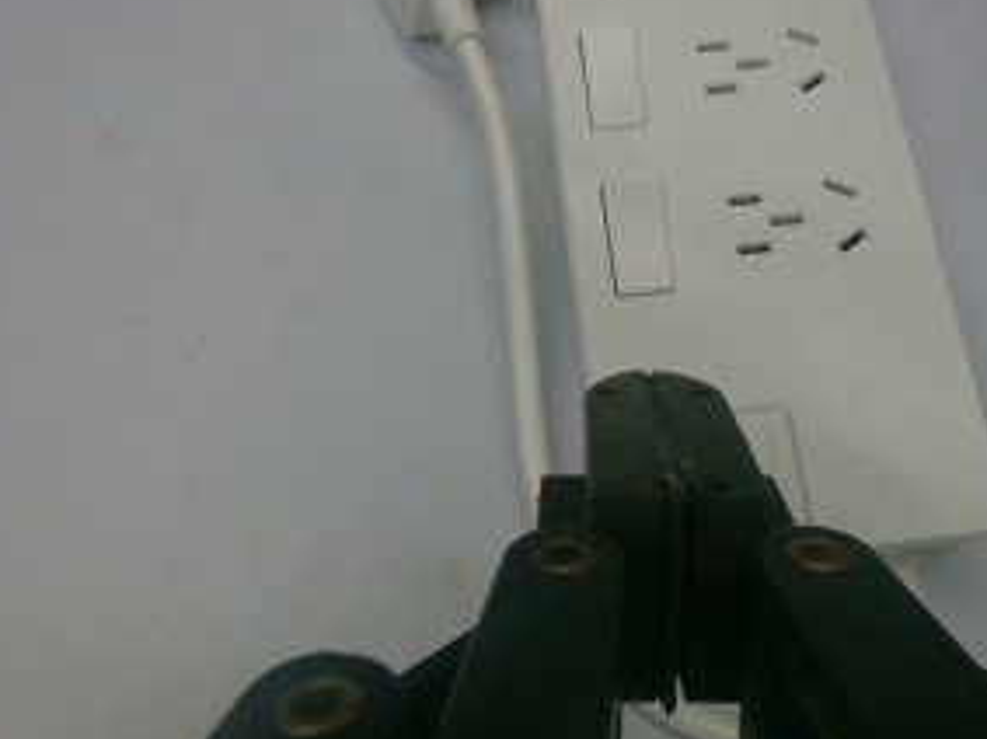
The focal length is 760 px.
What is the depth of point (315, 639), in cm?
17.3
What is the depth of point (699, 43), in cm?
18.8
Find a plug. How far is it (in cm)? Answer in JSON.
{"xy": [409, 8], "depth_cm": 20.7}
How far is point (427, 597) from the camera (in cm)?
17.6
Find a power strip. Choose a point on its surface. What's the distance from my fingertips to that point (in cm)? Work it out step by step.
Where the fingertips would meet: at (641, 433), depth ≈ 11.2 cm
Power strip: at (758, 280), depth ≈ 17.0 cm
Ahead = object depth - fingertip depth = 17.0 - 11.2 = 5.8 cm
Right of the fingertips ≈ 3.1 cm
Down from the fingertips ≈ -3.1 cm
Distance = √(ahead² + right² + down²) = √(5.8² + 3.1² + (-3.1)²) = 7.3 cm
